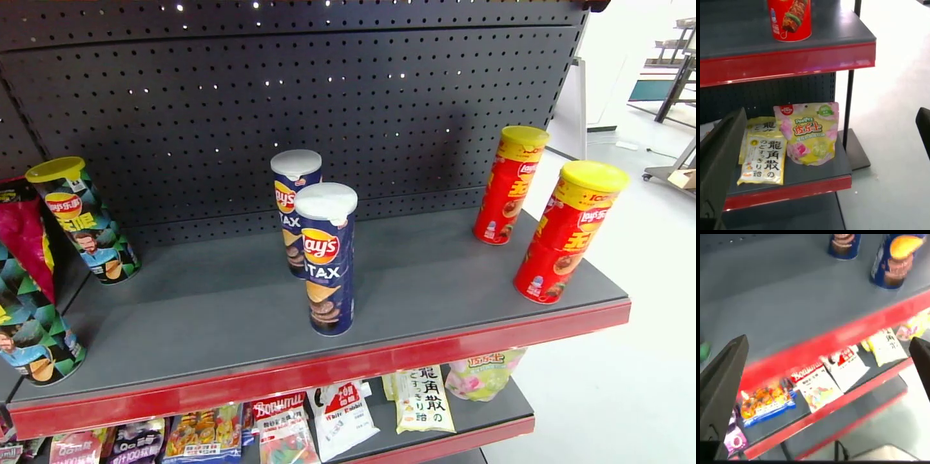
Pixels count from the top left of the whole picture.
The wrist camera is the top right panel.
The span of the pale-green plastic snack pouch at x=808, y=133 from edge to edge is 15.4 cm.
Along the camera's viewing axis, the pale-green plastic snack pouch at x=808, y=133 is 64.3 cm out.
